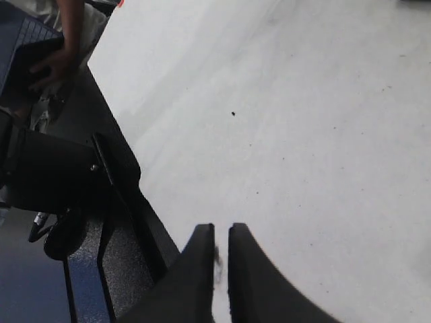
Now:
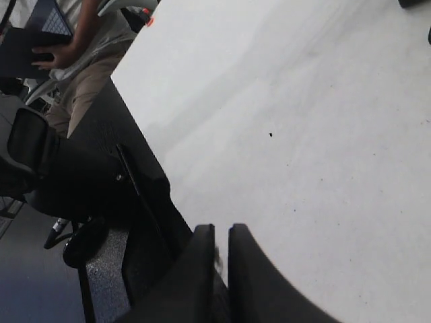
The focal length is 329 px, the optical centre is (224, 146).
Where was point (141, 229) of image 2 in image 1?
[114, 220]
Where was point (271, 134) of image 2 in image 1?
[233, 113]
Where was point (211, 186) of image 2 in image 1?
[178, 171]
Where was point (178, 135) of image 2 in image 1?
[148, 120]
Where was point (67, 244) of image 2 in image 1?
[46, 238]
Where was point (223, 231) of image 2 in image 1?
[190, 218]
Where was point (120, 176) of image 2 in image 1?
[94, 166]
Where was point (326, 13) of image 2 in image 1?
out of view
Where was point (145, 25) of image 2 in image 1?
[117, 6]
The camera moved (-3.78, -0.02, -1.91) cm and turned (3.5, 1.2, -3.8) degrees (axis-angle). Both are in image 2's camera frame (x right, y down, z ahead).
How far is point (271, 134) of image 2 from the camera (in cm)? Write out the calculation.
In image 1: (233, 113)
Lens distortion: small
Corrected for the turn = (233, 113) rotated by (-3.5, -1.2, 3.8) degrees = (228, 134)
Parallax in x = 228 - 271 = -43 px
Pixels from centre = 228 - 224 = 4 px
Depth = (focal length * move right - pixels from centre * move ahead) / parallax = (329 * (-3.78) - 4 * (-1.91)) / (-43) = (-1243.62 - (-7.64)) / (-43) = -1235.98 / (-43) = 28.7 cm
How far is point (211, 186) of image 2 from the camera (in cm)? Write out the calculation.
In image 1: (178, 171)
Lens distortion: small
Corrected for the turn = (178, 171) rotated by (-3.5, -1.2, 3.8) degrees = (168, 188)
Parallax in x = 168 - 211 = -43 px
Pixels from centre = 168 - 224 = -56 px
Depth = (focal length * move right - pixels from centre * move ahead) / parallax = (329 * (-3.78) - (-56) * (-1.91)) / (-43) = (-1243.62 - 106.96) / (-43) = -1350.58 / (-43) = 31.4 cm
